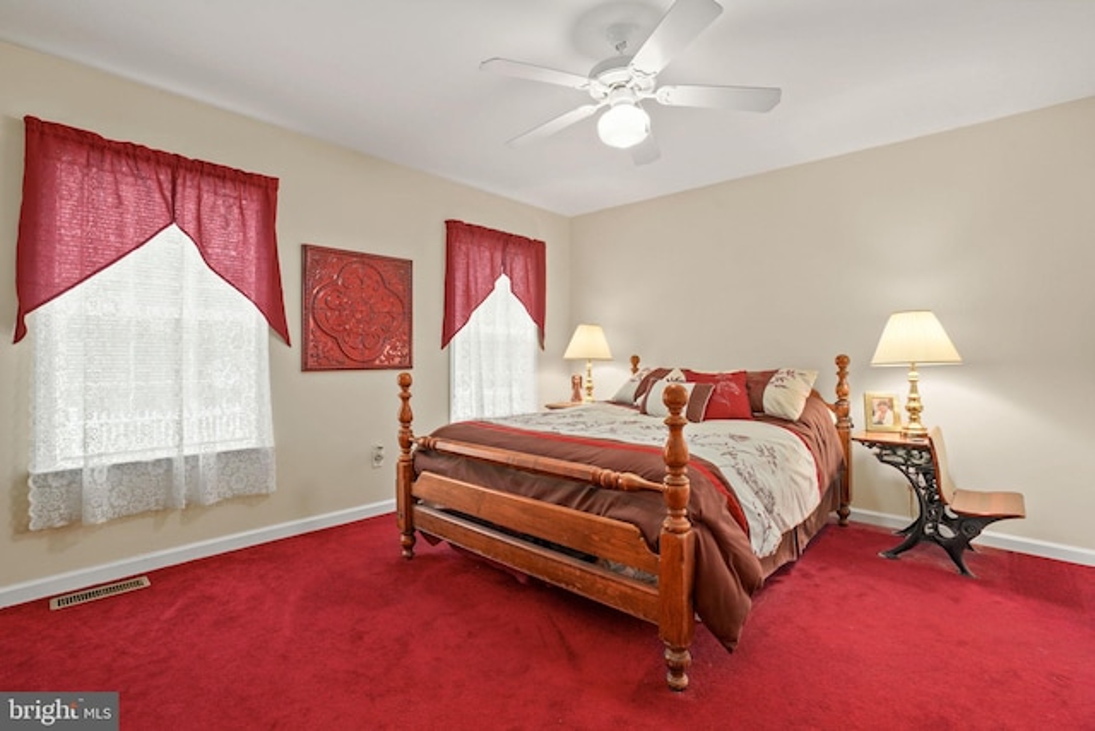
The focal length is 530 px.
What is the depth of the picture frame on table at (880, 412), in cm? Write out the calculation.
Endpoints: (881, 392), (881, 432)
Physical size ≈ 24.9 cm
Apparent size = 432 − 392 = 40 px
Depth = focal length × physical size ÷ apparent size = 530 × 24.9 ÷ 40 = 329.9 cm
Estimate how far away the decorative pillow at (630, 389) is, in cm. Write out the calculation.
Endpoints: (648, 368), (620, 403)
Physical size ≈ 34.6 cm
Apparent size = √((648 − 620)² + (403 − 368)²) = 45 px
Depth = focal length × physical size ÷ apparent size = 530 × 34.6 ÷ 45 = 407.5 cm
